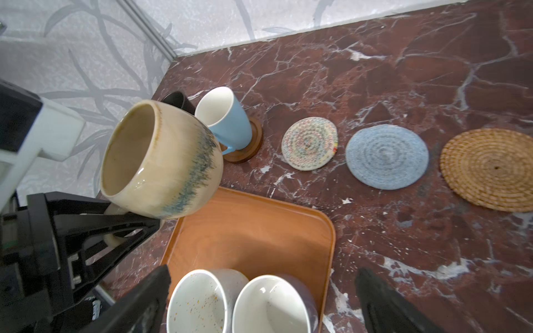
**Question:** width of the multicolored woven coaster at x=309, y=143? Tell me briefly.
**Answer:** About 10.3 cm across.

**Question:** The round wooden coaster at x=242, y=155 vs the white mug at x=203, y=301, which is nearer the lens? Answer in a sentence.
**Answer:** That would be the white mug.

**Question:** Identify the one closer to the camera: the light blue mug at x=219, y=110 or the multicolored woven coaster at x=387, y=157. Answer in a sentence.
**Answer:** The multicolored woven coaster sits closer.

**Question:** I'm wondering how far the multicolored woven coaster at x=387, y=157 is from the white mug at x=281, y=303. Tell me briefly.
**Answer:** Close to 25.8 cm.

